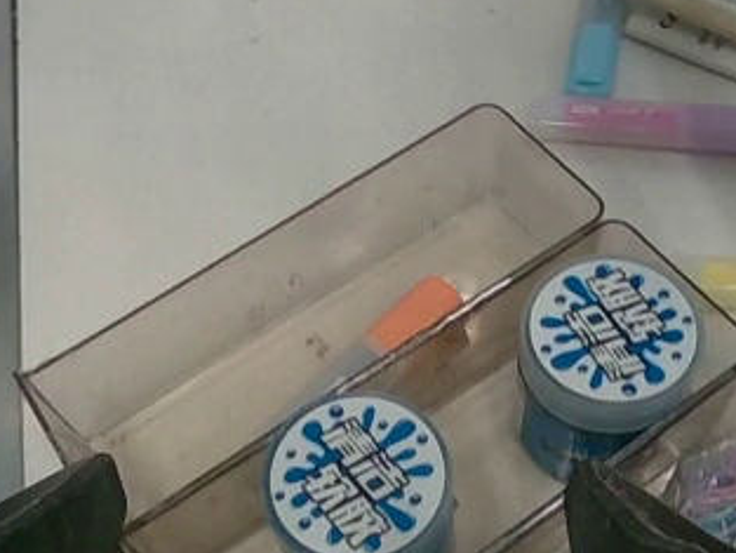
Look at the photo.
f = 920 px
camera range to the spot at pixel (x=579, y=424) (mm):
319
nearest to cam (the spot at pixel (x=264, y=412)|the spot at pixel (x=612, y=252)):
spot at pixel (x=612, y=252)
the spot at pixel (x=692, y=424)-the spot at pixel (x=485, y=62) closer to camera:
spot at pixel (x=692, y=424)
